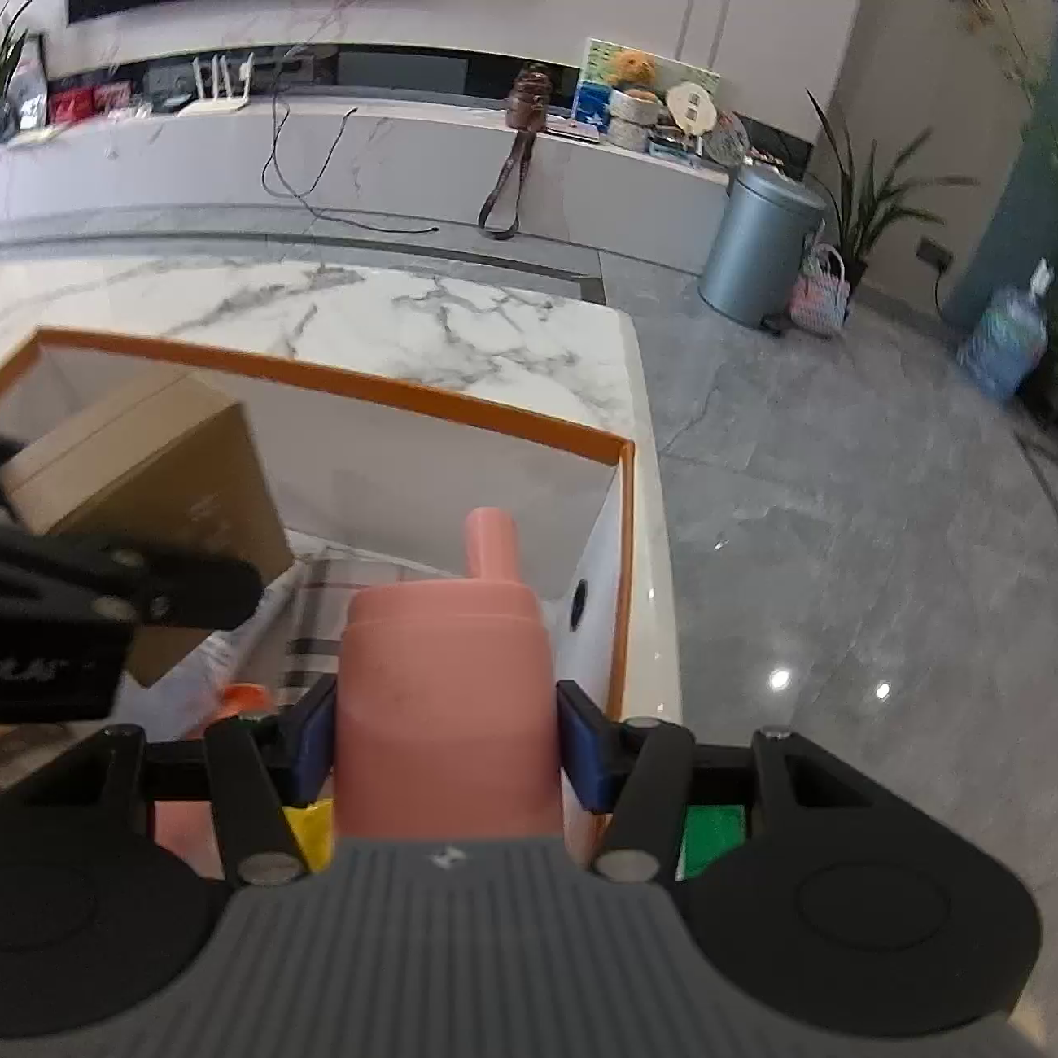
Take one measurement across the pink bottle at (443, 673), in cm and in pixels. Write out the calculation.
True size: about 4.3 cm
Endpoints: (337, 677), (551, 670)
Size in pixels = sqrt((551 - 337)^2 + (677 - 670)^2) = 214 px
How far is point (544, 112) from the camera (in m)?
1.31
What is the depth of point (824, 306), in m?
1.40
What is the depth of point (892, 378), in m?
1.42
